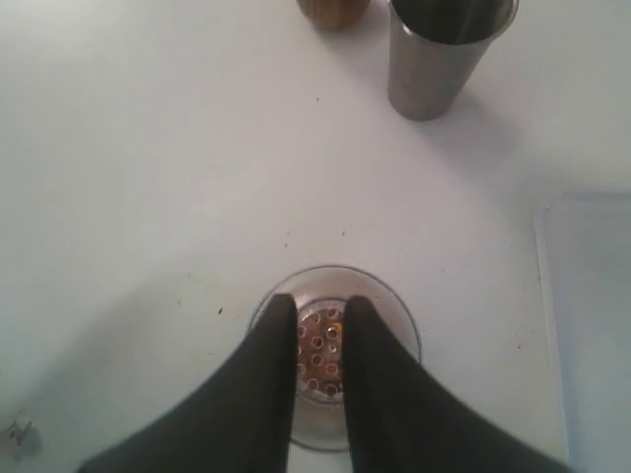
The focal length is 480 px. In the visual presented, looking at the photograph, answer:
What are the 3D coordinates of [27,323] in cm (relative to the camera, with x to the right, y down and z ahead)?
(-22.9, 8.7, 39.2)

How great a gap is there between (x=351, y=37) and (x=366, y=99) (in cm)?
6.8

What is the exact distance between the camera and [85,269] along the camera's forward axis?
1.328 feet

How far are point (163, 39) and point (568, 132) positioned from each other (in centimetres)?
38.4

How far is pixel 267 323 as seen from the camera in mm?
100

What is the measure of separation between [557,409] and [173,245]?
32.3cm

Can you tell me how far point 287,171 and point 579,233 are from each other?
0.25 metres

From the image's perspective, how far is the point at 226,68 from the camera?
1.515ft

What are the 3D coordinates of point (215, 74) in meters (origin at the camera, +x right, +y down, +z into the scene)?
(-0.093, -0.133, 0.460)

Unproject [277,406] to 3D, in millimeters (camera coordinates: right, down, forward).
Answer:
(-6, 32, 82)

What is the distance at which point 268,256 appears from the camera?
40.3cm

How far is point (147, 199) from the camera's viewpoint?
423mm

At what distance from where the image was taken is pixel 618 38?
45.4cm

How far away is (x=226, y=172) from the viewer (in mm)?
428

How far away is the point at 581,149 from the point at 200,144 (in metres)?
0.33

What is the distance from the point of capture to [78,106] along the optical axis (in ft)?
1.49

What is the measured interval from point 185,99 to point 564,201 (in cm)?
34.5

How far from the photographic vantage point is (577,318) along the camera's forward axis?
0.38m
